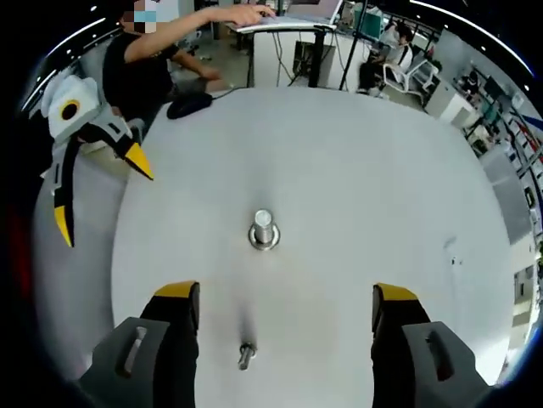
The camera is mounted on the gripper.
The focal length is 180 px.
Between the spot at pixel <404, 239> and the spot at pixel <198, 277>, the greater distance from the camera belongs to the spot at pixel <404, 239>.
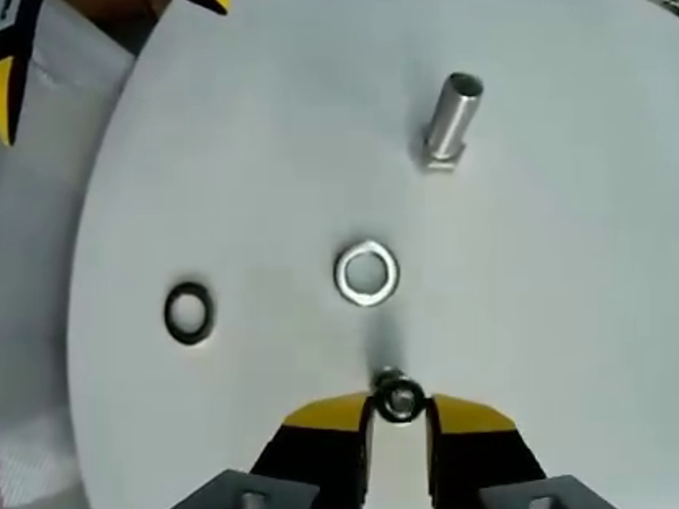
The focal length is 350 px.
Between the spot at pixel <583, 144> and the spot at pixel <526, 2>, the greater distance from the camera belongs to the spot at pixel <526, 2>.
